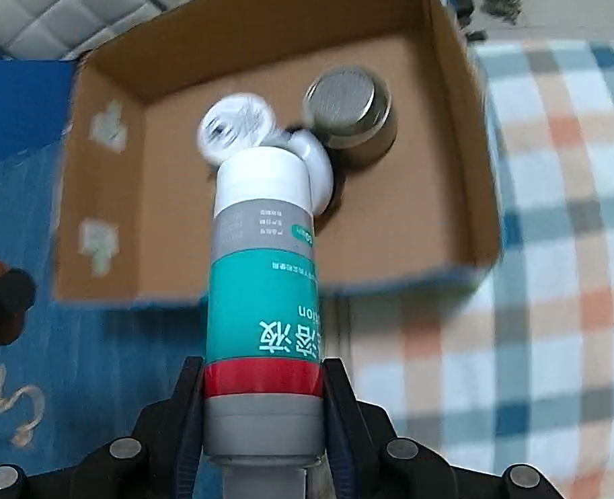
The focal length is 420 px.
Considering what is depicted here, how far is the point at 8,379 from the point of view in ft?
1.47

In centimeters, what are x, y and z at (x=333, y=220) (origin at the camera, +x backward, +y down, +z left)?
(-33.5, -2.3, -2.2)

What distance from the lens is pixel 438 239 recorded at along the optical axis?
30.7cm

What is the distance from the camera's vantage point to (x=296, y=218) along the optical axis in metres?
0.12

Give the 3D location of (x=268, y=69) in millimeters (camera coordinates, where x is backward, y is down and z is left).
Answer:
(-380, -178, 34)

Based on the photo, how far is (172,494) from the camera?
0.205 ft

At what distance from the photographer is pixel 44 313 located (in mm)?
439

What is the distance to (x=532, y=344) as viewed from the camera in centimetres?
27.4

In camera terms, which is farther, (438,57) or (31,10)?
(31,10)

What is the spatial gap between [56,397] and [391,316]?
15.95 inches

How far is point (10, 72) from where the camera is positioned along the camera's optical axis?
0.69 metres

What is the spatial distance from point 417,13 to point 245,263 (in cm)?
32.2

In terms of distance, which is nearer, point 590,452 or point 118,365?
point 590,452

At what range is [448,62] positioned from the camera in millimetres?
285

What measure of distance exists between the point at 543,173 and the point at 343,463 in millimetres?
300

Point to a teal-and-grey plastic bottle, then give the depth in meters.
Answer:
[262,304], 0.102 meters

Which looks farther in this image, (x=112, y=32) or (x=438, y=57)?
(x=112, y=32)

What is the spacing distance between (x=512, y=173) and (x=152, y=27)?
33.0 centimetres
